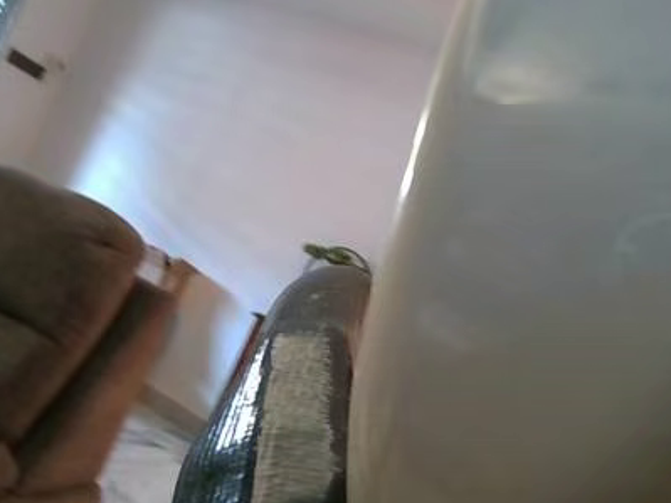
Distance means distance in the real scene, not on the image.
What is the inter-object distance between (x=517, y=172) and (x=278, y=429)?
0.03 metres

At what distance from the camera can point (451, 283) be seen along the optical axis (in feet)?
0.23

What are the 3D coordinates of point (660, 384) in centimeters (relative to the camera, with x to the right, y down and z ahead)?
(3.1, 1.3, 6.6)

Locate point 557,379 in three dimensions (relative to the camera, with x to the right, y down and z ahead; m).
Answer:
(0.022, 0.013, 0.068)

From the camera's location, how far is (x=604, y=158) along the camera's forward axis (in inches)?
2.48

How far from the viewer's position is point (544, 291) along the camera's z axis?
0.07m

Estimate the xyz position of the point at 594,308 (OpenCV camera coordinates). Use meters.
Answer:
(0.025, 0.006, 0.066)

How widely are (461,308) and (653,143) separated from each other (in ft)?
0.08

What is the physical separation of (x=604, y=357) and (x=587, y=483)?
0.01 m

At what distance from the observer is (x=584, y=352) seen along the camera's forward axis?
0.07m

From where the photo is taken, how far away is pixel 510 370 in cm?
6.9

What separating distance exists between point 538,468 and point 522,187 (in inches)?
1.14

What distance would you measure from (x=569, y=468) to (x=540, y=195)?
28mm

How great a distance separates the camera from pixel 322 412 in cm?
6.7

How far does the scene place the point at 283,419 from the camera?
0.213 ft

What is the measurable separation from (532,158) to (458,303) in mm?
16

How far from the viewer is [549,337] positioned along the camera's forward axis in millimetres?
67

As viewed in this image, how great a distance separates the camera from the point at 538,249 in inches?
2.60
